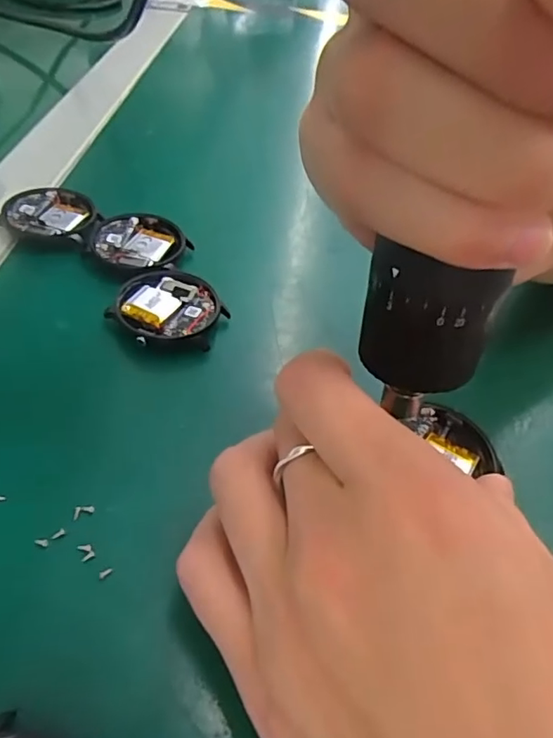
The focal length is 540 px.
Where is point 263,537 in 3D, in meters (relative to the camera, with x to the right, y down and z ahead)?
(-0.003, 0.039, 0.125)

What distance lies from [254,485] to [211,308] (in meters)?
0.116

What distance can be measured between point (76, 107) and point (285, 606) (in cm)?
39.1

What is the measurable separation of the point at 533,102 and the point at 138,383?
6.50 inches

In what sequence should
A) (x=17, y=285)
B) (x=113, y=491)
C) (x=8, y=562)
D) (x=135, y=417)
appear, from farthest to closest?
(x=17, y=285) > (x=135, y=417) > (x=113, y=491) > (x=8, y=562)

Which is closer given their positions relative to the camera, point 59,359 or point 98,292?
point 59,359

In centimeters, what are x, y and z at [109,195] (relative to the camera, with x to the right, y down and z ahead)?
(-25.1, -25.7, 79.1)

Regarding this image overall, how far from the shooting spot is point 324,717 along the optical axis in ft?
0.332

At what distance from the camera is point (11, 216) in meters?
0.259

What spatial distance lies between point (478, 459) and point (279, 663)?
0.385ft

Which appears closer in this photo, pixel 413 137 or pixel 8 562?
pixel 413 137

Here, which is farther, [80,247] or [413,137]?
[80,247]

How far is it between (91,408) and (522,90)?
0.553 feet

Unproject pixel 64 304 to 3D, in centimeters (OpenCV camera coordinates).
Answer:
(-9.7, -2.9, 23.9)

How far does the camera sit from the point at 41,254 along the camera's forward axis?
25.6cm

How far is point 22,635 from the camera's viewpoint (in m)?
0.143

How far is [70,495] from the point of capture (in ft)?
0.569

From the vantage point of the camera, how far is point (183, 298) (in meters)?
0.236

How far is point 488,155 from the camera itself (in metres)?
0.100

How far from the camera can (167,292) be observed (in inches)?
9.42

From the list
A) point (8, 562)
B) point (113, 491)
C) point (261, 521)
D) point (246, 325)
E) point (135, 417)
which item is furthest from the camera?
point (246, 325)

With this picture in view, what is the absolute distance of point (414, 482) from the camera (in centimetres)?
10.5

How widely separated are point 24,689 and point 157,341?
126mm
